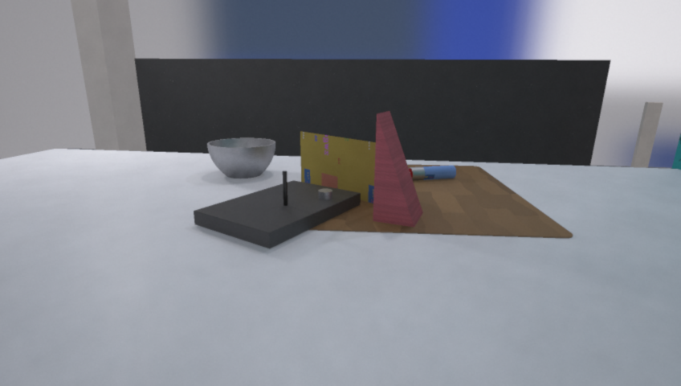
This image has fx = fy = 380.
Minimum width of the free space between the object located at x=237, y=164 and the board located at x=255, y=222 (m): 0.078 meters
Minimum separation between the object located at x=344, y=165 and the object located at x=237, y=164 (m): 0.052 meters
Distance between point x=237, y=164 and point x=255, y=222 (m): 0.203 meters
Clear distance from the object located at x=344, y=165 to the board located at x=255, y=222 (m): 0.014 meters
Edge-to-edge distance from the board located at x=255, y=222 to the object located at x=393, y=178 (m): 0.028 meters
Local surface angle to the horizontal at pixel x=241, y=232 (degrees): 90 degrees
